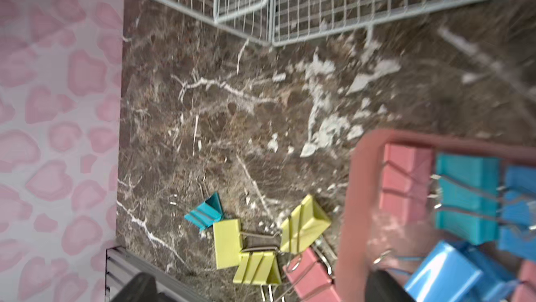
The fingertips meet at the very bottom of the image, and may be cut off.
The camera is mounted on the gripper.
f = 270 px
Would a 20 cm advance of the TCP along its approach vector fall short of the storage box at (356, 182)? Yes or no?
No.
How far left or right should I steer the arm to line up with the storage box at (356, 182)? Answer in cm.
8.7 cm to the right.
